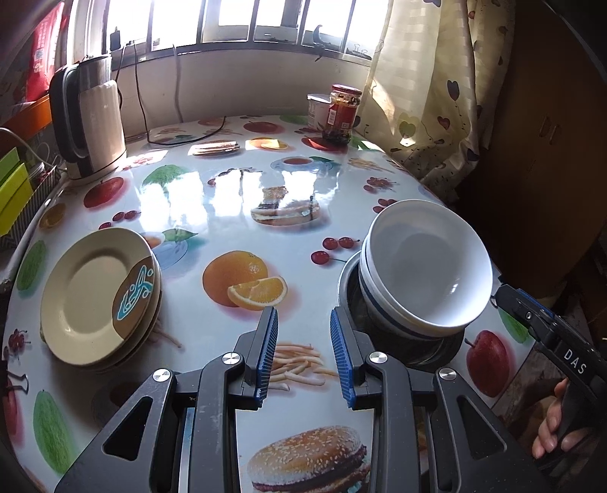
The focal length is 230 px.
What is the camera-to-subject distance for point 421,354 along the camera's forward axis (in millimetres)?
156

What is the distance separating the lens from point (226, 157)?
36.7cm

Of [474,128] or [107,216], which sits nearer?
[107,216]

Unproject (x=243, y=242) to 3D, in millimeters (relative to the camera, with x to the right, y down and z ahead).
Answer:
(-63, -13, 246)

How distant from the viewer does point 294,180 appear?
343mm

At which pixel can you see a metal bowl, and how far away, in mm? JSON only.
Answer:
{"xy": [414, 347], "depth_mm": 158}

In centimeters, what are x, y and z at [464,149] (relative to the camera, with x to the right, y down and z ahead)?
(48.6, -31.3, 52.1)

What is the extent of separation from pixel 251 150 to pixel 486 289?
41.3cm

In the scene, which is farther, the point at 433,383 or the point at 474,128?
the point at 474,128

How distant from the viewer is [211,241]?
240mm

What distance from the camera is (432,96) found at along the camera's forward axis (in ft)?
1.687

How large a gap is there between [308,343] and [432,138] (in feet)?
2.225

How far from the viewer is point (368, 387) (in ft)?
0.222

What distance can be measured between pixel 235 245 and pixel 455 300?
219 mm

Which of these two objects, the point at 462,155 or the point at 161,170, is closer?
the point at 161,170

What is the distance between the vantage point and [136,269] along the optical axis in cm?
16.9

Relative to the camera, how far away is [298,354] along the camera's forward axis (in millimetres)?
177

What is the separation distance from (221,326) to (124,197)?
10.17 inches
